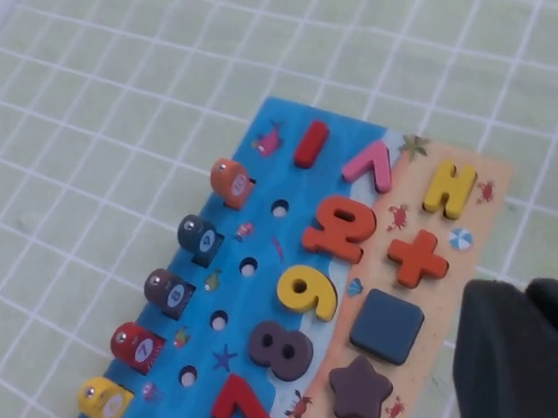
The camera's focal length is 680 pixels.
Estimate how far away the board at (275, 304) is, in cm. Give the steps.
Real span ≈ 18.7 cm
Edge pixels: (173, 258), (428, 374)
Span in the image = √((428 − 173)² + (374 − 258)²) = 280 px
Distance = focal length × real span ÷ span in the image = 680 × 18.7 ÷ 280 = 45.4 cm
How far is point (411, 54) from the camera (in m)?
0.49
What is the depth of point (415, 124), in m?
0.46
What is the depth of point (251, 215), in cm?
46.6
